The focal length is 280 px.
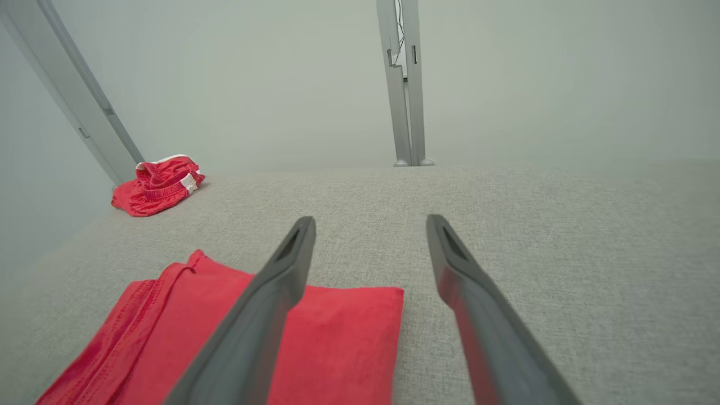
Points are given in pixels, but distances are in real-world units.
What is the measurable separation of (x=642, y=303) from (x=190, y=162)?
2.183 feet

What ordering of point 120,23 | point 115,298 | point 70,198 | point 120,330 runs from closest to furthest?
1. point 120,330
2. point 115,298
3. point 120,23
4. point 70,198

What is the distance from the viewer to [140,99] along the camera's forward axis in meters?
0.869

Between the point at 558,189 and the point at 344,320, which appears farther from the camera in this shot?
the point at 558,189

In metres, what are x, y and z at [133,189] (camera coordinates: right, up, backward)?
(-0.396, 0.019, -0.474)

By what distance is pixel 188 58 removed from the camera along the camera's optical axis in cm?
73.7

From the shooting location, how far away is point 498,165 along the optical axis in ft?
1.229

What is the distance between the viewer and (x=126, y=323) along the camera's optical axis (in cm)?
18.6

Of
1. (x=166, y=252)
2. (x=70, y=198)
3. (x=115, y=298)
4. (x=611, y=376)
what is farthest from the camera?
(x=70, y=198)

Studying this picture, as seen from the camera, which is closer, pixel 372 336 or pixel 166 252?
pixel 372 336

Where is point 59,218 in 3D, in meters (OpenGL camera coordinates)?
(-0.932, -0.054, -0.816)

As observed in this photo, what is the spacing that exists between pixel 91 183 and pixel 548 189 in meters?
1.260

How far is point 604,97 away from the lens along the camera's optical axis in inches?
20.53

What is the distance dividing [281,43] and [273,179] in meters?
0.382

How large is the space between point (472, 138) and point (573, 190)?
37.5 cm

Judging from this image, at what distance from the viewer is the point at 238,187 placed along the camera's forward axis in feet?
1.507

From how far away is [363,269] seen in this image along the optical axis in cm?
24.7

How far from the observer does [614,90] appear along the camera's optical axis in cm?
51.1

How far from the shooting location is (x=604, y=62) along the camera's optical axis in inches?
19.41

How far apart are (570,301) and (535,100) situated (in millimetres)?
508

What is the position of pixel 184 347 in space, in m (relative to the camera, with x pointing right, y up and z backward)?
(-0.110, -0.092, -0.170)

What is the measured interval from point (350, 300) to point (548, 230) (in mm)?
192
